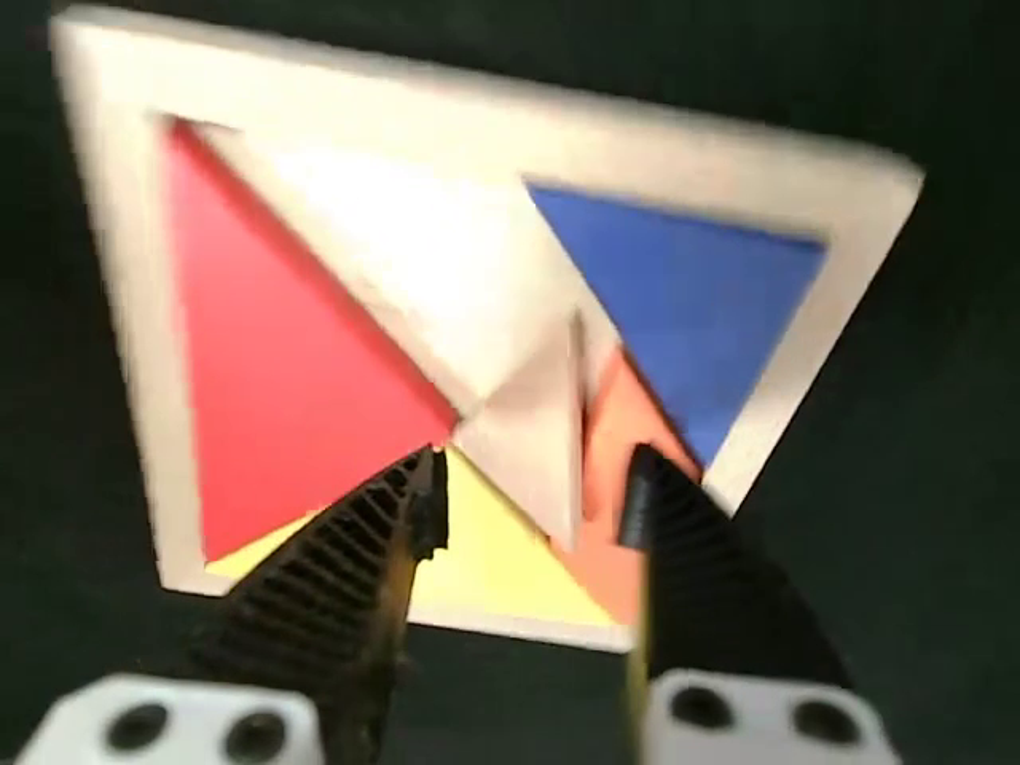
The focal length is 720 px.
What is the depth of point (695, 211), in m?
0.114
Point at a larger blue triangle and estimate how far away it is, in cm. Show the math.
Location: (684, 311)
Opposite edges: (615, 327), (769, 231)
Span in pixels = sqrt((769 - 615)^2 + (327 - 231)^2) = 181 px
Actual span: about 2.9 cm
Distance = focal length * actual span / span in pixels = 720 * 2.9 / 181 = 11.5 cm
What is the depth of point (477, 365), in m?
0.136
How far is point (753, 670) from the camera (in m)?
0.082
